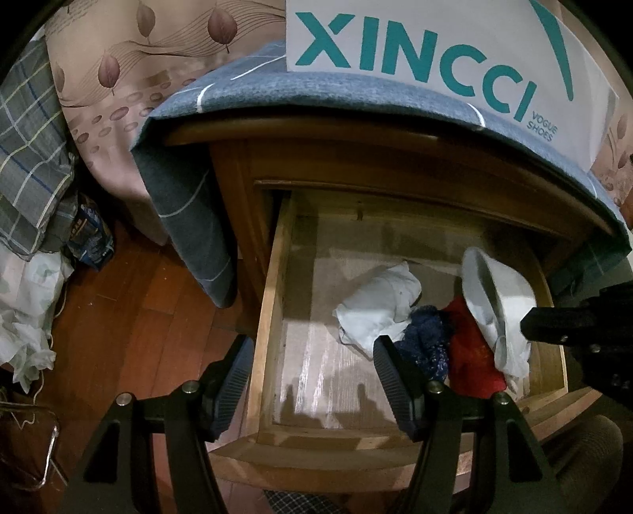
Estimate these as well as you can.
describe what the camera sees Black gripper fingers are in front of an open wooden drawer holding a few white, dark blue and red cloth items, with a blue cloth and a white XINCCI package on top of the furniture.
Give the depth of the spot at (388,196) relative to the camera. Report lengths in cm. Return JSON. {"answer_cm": 18.0}
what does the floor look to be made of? It looks like reddish-brown wood or wood-look planks.
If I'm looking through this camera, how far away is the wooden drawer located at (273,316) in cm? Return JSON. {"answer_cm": 20.6}
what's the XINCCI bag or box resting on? It's on the blue cloth draped over the top of the wooden furniture.
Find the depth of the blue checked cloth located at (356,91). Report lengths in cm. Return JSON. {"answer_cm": 7.7}
